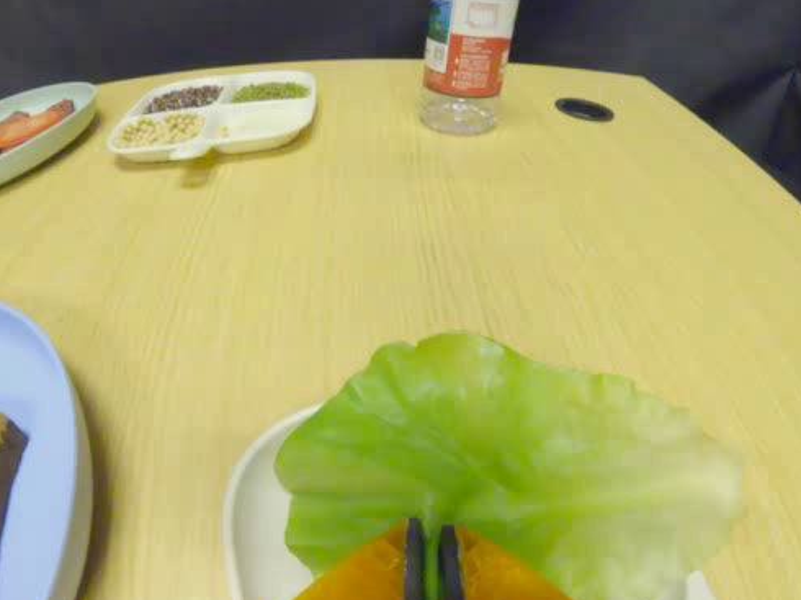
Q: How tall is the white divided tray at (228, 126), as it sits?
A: 2 cm
